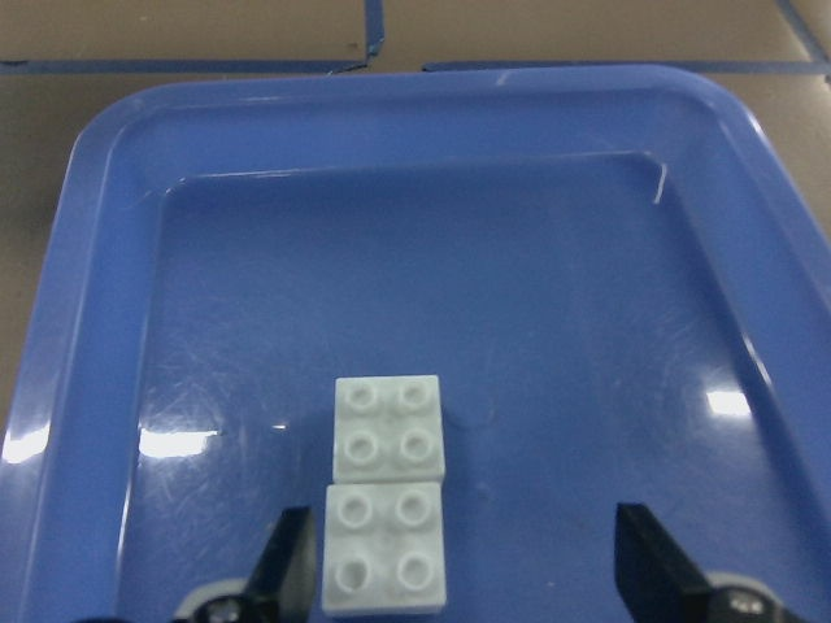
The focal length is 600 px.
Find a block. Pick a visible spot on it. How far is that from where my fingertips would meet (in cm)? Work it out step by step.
Where the fingertips would meet: pixel (462, 528), depth: about 16.0 cm
Block: pixel (384, 535), depth: about 16.5 cm
Ahead = object depth - fingertip depth = 16.5 - 16.0 = 0.5 cm
Right of the fingertips: about -2.1 cm
Down from the fingertips: about 0.4 cm
Straight-line distance = sqrt(ahead^2 + right^2 + down^2) = sqrt(0.5^2 + (-2.1)^2 + 0.4^2) = 2.2 cm
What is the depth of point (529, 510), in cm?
18.9
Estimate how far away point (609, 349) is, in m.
0.220
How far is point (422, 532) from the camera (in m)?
0.166
